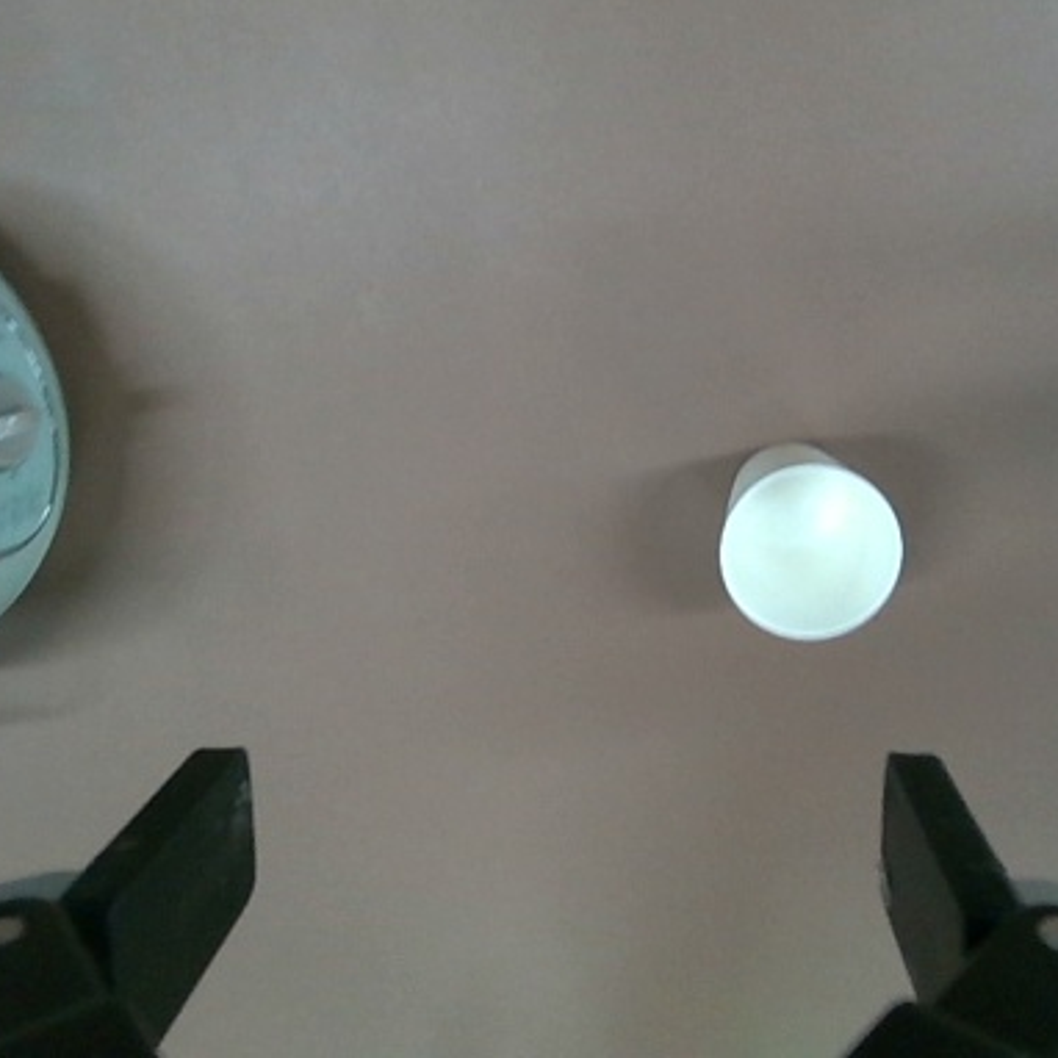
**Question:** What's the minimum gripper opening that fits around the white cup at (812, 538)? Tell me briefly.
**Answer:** About 78mm.

